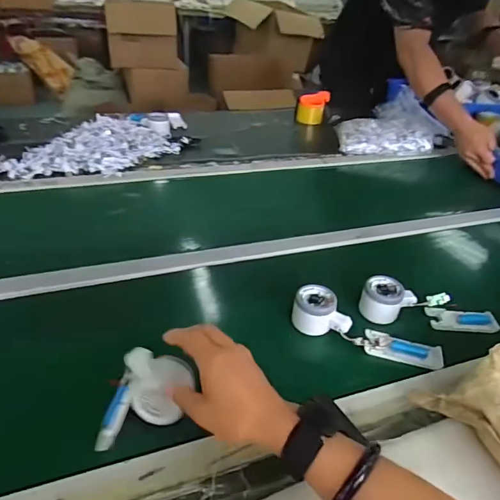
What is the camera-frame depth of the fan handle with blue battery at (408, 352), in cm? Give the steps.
Edge pixels: (364, 341), (443, 361)
Actual span across the view ≈ 11.5 cm
Span in pixels = √((443 - 364)² + (361 - 341)²) = 81 px
Focal length ≈ 420 px
Distance from the camera = focal length · actual span / span in pixels = 420 · 11.5 / 81 = 59.6 cm
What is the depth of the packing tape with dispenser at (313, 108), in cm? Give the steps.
Edge pixels: (297, 101), (329, 101)
Actual span across the view ≈ 10.6 cm
Span in pixels = 329 - 297 = 32 px
Distance from the camera = focal length · actual span / span in pixels = 420 · 10.6 / 32 = 139.1 cm
